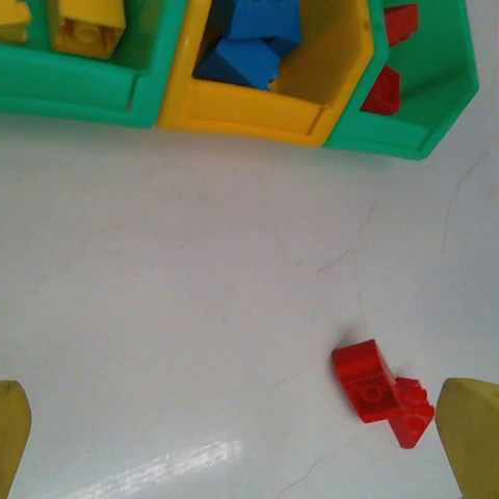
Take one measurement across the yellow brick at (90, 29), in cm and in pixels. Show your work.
Physical size ≈ 3.8 cm
Opposite edges: (50, 29), (124, 29)
Size in the image = 124 - 50 = 74 px
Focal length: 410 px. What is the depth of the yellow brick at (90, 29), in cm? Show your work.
Distance = focal length · physical size / size in the image = 410 · 3.8 / 74 = 21.1 cm
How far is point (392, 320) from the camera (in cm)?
33.9
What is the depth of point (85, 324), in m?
0.213
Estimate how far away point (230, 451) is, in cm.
24.8
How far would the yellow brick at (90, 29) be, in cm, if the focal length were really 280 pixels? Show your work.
Distance = focal length · physical size / size in the image = 280 · 3.8 / 74 = 14.4 cm
